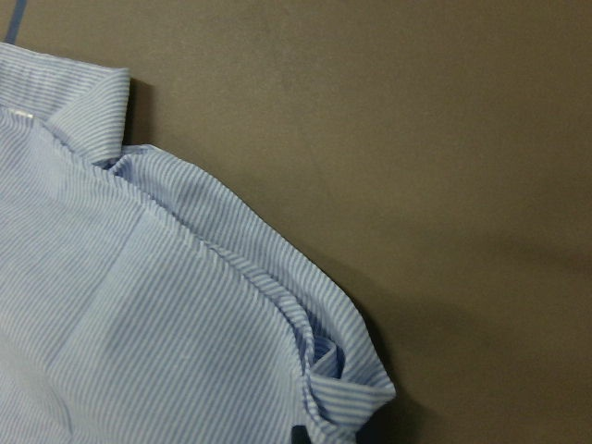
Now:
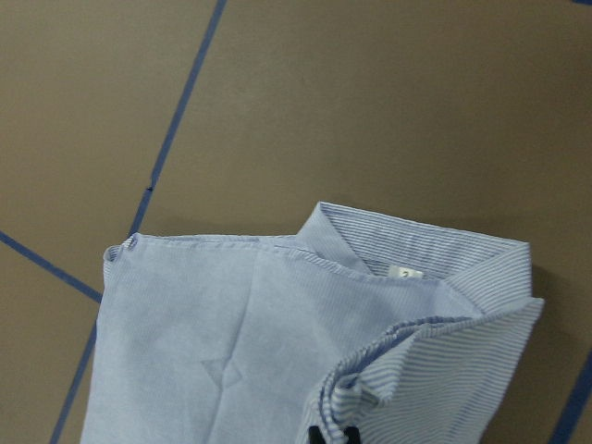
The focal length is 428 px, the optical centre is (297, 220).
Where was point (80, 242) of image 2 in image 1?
out of view
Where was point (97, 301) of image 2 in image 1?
out of view
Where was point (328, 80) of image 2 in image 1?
out of view
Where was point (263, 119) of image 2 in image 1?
out of view
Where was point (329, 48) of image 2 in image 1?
out of view
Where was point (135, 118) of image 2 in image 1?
out of view
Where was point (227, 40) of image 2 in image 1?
out of view
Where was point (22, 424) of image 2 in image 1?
out of view
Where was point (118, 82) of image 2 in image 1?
out of view
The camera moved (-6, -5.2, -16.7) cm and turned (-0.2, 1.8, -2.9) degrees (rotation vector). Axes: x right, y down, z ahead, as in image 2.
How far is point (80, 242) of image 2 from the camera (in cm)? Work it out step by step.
Match in image 1: out of view, so can't triangulate
Depth ≈ 45.6 cm
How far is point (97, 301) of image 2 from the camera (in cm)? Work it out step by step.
Match in image 1: out of view, so can't triangulate
Depth ≈ 43.9 cm
